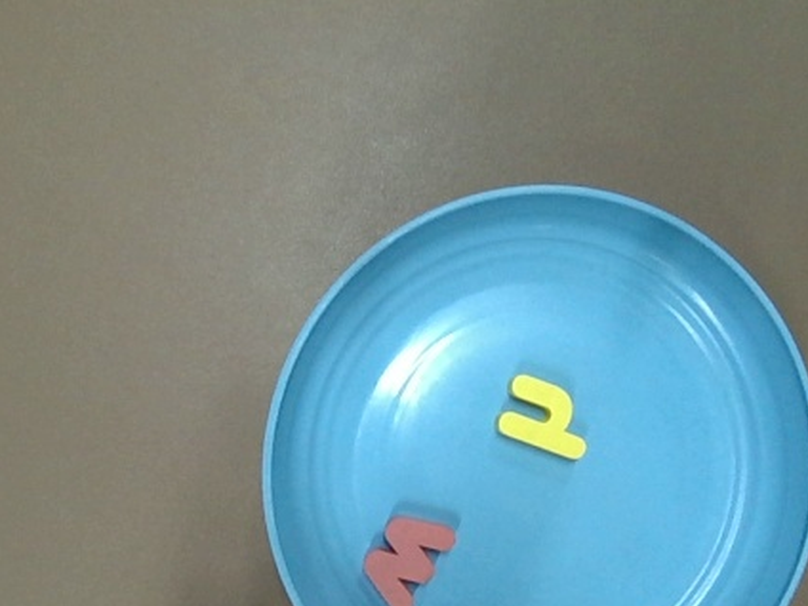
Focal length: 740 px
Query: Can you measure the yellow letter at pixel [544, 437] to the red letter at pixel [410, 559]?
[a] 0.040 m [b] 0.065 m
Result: b
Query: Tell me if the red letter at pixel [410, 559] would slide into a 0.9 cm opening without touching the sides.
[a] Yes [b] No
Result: b
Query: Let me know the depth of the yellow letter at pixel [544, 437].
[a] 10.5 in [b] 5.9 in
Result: a
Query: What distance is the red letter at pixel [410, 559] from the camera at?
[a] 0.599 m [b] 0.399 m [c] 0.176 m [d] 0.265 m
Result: d
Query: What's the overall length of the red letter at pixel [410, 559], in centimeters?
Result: 3.1 cm
